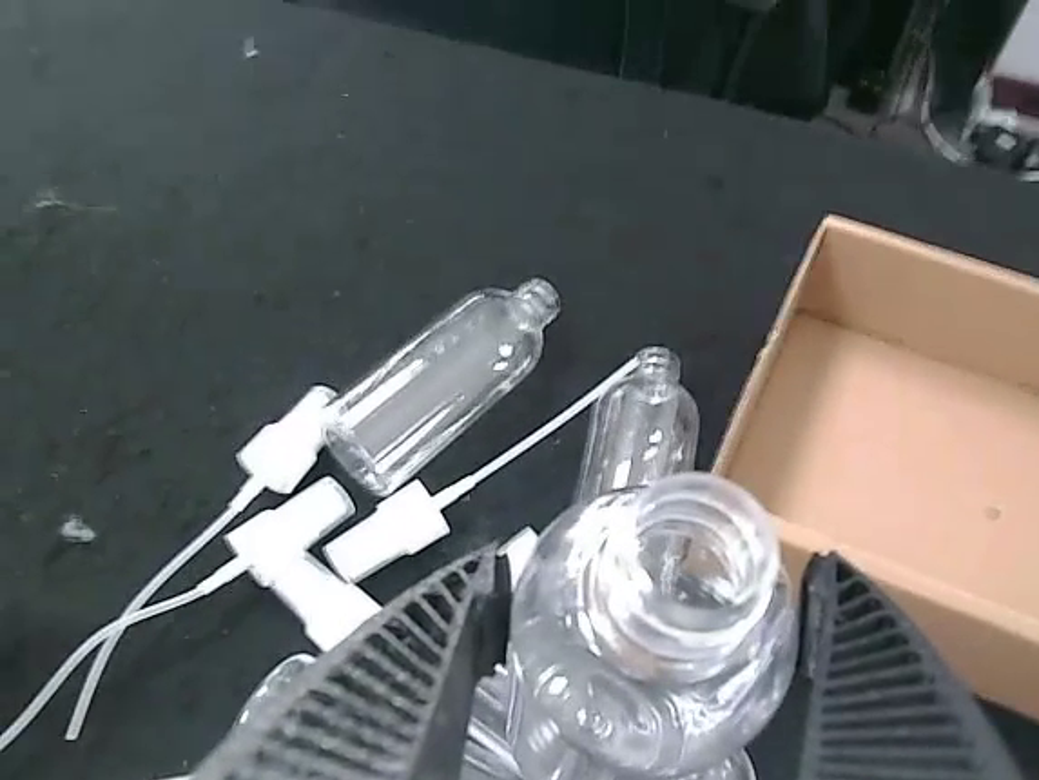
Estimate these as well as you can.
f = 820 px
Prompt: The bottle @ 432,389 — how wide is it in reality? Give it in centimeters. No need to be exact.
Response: approx. 4 centimeters

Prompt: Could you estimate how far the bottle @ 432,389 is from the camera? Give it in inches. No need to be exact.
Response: approx. 12 inches

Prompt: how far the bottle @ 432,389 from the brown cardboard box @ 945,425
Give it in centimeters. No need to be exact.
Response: approx. 21 centimeters

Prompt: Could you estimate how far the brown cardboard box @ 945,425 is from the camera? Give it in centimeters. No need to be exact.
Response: approx. 33 centimeters

